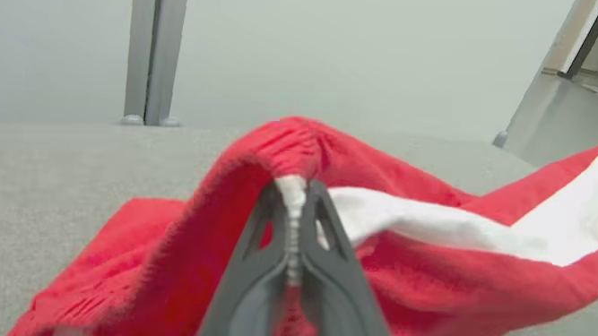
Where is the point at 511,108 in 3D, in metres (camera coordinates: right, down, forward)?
(0.569, -0.159, 1.180)

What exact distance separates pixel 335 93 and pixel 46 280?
0.728 m

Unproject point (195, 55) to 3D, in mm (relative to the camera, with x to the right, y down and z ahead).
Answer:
(-170, -189, 719)

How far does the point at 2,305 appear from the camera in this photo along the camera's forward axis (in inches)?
8.50

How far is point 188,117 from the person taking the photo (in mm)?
770

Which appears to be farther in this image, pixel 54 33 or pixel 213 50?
pixel 213 50

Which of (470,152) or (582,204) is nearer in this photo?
(582,204)

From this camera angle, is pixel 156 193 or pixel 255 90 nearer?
pixel 156 193

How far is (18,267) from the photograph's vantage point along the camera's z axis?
0.780 ft

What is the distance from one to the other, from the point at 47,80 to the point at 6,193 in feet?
1.358

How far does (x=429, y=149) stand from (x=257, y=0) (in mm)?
369

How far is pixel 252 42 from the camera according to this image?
0.753 metres

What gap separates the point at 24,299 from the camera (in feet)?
0.729

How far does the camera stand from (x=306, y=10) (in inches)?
30.28

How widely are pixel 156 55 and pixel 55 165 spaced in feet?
1.327

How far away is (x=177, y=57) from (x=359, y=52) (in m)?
0.364

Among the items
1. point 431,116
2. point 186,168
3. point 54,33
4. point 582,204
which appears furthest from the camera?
point 431,116

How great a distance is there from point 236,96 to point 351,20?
261 mm

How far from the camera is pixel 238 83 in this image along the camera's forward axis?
0.785 metres

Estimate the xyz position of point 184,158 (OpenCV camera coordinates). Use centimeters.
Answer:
(-10.4, -0.9, 39.4)

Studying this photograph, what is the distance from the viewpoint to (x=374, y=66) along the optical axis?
905 millimetres

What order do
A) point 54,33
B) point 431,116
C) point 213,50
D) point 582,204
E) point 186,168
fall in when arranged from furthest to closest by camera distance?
point 431,116, point 213,50, point 54,33, point 186,168, point 582,204

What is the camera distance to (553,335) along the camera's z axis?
12.86 inches
